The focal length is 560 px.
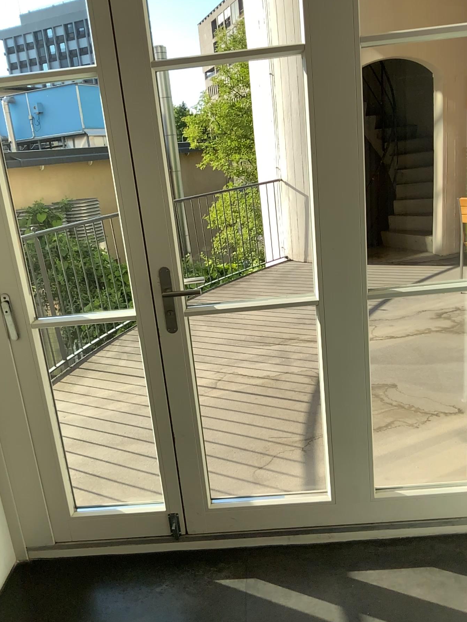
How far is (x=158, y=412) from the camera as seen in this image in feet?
6.62

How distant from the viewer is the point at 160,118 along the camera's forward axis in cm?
174

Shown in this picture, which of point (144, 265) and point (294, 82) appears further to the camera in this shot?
point (144, 265)

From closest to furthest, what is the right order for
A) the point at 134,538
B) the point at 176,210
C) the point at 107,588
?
the point at 176,210 → the point at 107,588 → the point at 134,538

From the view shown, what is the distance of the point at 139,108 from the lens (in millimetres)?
1725

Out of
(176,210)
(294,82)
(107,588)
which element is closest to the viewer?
(294,82)

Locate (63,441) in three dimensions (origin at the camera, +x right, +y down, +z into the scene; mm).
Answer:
(-659, 506, 2157)

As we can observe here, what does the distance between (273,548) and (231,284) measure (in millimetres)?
1020

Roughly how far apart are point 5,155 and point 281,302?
4.83 feet

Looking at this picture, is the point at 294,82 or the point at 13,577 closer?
the point at 294,82

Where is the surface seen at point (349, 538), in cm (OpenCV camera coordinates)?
(44, 87, 212)

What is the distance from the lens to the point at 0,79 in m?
1.73

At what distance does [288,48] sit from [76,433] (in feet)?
6.53

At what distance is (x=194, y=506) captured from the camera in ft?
6.95

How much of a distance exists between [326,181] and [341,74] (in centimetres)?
32

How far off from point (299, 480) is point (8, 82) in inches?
79.9

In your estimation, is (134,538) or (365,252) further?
(134,538)

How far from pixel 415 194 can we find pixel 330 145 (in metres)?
2.74

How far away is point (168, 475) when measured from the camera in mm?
2094

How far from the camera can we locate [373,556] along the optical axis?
2032 millimetres

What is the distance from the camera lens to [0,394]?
200 cm

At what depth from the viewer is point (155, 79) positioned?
1.71 m

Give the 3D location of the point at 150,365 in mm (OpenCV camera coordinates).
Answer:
(-294, 191, 1964)
